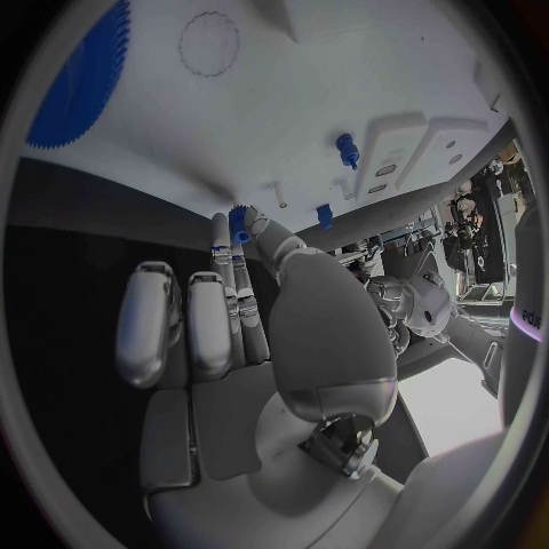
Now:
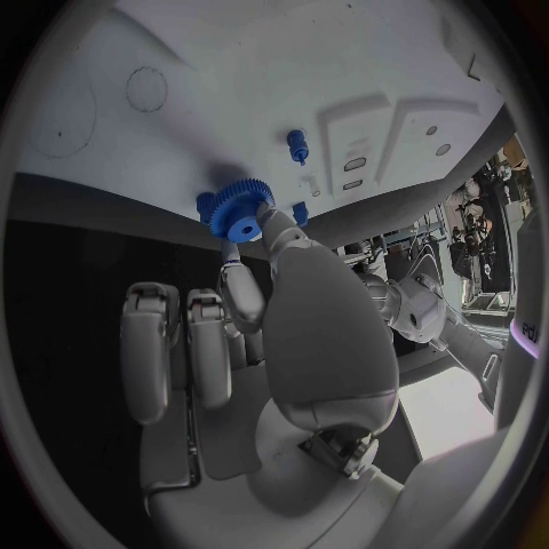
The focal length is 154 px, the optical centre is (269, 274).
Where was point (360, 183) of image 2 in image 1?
[384, 187]
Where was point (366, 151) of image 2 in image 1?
[398, 160]
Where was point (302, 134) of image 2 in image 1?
[352, 139]
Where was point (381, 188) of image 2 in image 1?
[398, 191]
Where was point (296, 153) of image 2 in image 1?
[348, 158]
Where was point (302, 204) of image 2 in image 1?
[327, 206]
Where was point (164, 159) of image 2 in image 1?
[200, 145]
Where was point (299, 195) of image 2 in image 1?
[328, 197]
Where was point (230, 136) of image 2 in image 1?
[285, 129]
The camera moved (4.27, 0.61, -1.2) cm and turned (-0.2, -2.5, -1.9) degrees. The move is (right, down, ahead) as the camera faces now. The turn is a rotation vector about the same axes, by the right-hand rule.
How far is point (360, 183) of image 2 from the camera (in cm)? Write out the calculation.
In image 1: (384, 187)
Lens distortion: too large to triangulate
Depth by eye ≈ 16.0 cm
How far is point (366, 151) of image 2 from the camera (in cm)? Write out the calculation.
In image 1: (398, 160)
Lens distortion: too large to triangulate
Depth by eye ≈ 10.9 cm
